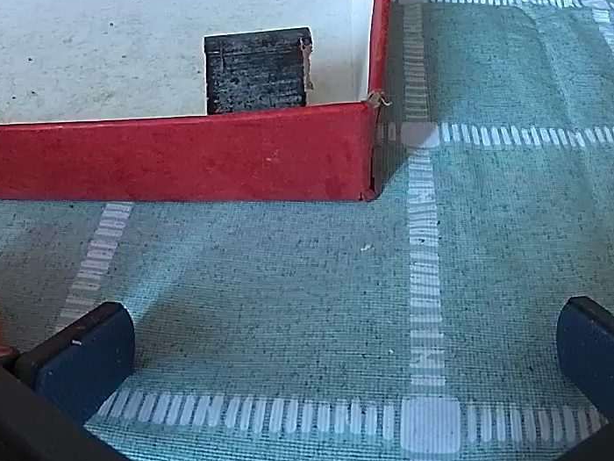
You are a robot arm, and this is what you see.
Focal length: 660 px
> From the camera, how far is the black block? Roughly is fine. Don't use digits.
Nineteen centimetres
